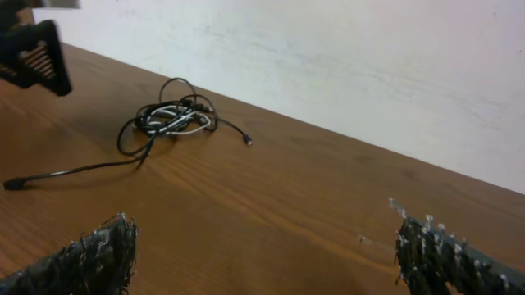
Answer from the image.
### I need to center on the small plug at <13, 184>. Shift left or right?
Left.

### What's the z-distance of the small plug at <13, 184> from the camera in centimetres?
31.0 cm.

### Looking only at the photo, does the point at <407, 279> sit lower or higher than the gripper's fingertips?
Lower.

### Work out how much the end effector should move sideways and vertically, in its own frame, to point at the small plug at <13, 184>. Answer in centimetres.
Left 29.1 cm and down 9.9 cm.

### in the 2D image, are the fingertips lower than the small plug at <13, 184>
Yes.

